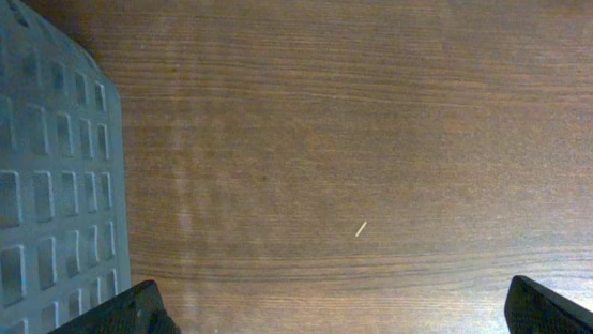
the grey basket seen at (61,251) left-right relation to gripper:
left
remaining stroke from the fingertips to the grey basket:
10 centimetres
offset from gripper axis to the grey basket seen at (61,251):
left by 17 centimetres / down by 7 centimetres
